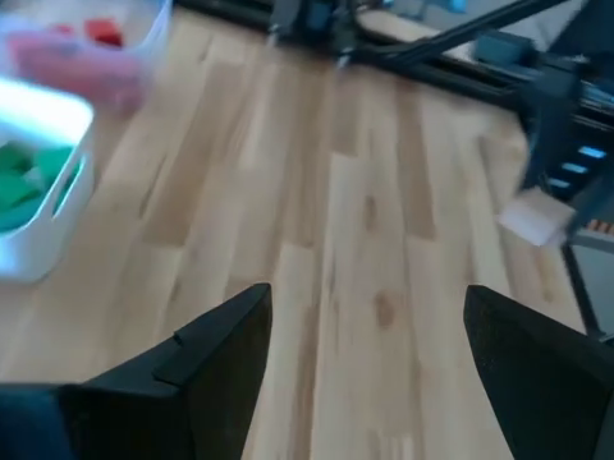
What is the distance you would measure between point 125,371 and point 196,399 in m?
0.012

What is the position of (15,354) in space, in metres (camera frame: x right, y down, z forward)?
(-0.208, 0.089, 0.309)

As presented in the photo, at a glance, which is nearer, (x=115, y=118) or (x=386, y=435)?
(x=386, y=435)

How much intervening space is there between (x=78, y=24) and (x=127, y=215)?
0.278 m

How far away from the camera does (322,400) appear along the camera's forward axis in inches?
13.42

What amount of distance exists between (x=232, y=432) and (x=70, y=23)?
576 mm

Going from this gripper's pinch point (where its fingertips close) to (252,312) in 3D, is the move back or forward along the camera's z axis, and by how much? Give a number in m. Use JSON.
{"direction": "back", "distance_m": 0.022}

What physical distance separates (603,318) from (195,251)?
1.548ft

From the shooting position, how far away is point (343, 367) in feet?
1.183

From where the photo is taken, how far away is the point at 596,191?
0.260 meters

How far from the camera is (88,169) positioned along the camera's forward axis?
364mm

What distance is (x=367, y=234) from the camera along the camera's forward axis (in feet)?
1.470

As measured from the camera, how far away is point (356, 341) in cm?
37.6

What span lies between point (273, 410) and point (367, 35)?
543mm

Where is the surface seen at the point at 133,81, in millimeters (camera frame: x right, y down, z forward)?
(-175, -151, 434)

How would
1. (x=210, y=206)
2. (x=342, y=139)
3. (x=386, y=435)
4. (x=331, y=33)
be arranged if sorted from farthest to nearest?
(x=331, y=33)
(x=342, y=139)
(x=210, y=206)
(x=386, y=435)

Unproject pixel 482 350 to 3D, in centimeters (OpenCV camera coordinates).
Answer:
(4.1, 2.8, 9.4)

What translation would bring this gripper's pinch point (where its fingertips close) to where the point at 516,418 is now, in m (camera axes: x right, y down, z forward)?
(0.024, 0.018, -0.028)

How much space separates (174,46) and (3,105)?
24.0 cm

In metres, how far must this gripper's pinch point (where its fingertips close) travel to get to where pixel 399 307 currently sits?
0.313

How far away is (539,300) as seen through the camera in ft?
1.494

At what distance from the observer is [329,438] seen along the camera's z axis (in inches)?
12.84

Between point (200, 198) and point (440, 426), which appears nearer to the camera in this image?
point (440, 426)

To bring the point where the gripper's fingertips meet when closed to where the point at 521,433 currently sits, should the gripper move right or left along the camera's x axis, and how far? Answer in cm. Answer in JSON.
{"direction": "right", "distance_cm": 2.4}

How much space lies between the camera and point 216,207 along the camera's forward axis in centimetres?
42.0

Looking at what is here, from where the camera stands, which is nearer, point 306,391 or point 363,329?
point 306,391

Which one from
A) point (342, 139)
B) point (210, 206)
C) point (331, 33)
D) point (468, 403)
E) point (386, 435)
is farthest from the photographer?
point (331, 33)
